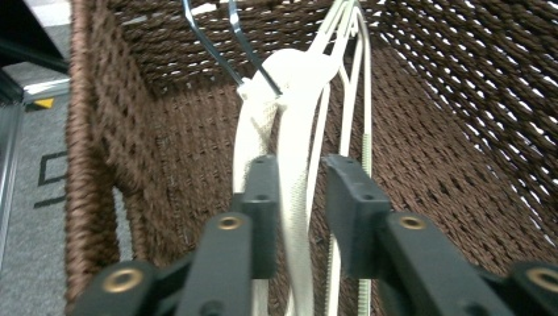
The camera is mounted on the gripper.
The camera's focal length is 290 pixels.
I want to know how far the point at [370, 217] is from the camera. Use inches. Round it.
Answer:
3 inches
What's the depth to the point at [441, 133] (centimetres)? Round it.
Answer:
25 centimetres
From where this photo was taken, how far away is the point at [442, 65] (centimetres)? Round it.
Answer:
26 centimetres
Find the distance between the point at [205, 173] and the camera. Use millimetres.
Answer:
231 millimetres
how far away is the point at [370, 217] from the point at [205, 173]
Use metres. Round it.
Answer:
0.18 metres
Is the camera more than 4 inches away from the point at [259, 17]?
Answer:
Yes
